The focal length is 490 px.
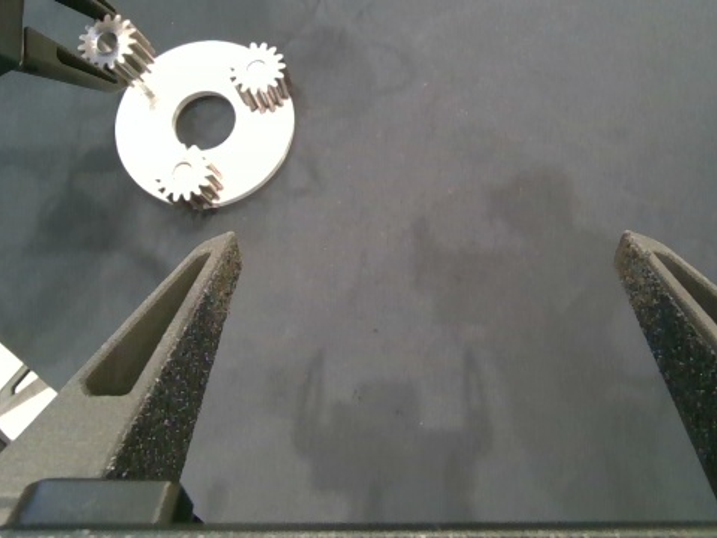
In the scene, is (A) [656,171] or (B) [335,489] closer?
(B) [335,489]

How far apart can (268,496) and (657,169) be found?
368 millimetres

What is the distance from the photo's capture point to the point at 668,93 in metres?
0.366

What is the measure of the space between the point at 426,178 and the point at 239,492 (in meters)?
0.258

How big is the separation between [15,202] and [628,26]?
1.650 feet

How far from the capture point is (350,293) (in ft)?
1.155

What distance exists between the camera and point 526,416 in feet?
1.074

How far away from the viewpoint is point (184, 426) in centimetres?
9.3

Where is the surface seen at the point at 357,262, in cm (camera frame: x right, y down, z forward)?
(0.0, -0.5, 35.6)

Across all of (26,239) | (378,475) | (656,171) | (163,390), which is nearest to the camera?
(163,390)

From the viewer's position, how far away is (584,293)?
1.117ft

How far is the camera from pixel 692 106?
1.188 feet

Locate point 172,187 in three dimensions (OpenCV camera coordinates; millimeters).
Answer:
(-134, -59, 357)

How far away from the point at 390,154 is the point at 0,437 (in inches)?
15.39

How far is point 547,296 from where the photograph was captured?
1.122ft

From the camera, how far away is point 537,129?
0.367 m

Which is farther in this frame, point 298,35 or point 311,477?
point 298,35

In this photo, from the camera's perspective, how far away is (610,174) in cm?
35.6

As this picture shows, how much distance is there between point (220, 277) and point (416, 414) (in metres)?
0.250

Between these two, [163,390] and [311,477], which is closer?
[163,390]

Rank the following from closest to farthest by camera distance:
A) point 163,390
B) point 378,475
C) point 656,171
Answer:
point 163,390
point 378,475
point 656,171

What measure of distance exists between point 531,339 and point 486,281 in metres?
0.052

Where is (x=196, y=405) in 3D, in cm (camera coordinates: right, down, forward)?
(-3.3, 2.8, 10.0)
